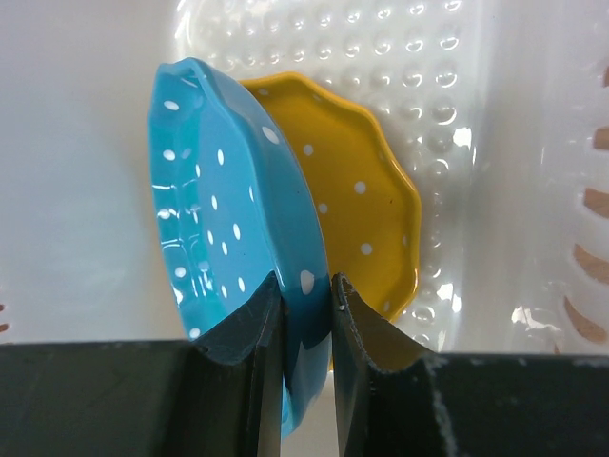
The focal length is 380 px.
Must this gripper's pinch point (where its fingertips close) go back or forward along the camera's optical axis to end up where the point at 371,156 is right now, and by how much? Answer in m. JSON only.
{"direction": "forward", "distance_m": 0.062}

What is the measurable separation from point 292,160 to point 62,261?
0.591 ft

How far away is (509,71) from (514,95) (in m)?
0.012

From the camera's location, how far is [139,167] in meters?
0.259

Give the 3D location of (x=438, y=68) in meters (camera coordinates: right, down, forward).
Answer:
(0.068, -0.089, 0.200)

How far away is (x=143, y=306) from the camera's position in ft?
0.907

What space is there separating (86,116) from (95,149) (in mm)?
20

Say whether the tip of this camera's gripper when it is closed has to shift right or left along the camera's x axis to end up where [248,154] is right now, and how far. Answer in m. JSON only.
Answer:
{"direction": "left", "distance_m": 0.019}

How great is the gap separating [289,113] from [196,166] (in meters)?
0.064

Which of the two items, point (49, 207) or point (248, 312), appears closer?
point (248, 312)

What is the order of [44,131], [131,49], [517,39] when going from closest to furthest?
[517,39] < [44,131] < [131,49]

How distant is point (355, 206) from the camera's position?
0.225 meters

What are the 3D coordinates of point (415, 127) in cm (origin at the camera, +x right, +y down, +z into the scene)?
(5.9, -6.1, 21.2)

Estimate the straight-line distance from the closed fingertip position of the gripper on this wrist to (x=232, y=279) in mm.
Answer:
80

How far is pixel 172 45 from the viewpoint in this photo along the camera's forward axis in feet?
0.850

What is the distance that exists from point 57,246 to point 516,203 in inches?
10.40

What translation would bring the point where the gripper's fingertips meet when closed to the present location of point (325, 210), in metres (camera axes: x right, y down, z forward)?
(0.010, -0.033, 0.085)

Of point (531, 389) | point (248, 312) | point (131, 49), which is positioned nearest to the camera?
point (531, 389)

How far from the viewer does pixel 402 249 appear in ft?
0.712

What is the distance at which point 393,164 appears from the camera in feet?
0.642

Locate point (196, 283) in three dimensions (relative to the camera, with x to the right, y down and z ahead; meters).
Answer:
(-0.076, 0.032, 0.245)

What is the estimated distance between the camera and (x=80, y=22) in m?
0.206

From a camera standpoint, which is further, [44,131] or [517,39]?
[44,131]

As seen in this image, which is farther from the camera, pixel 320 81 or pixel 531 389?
pixel 320 81

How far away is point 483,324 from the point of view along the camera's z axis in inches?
8.60

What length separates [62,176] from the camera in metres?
0.220

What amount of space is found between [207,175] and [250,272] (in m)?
0.062
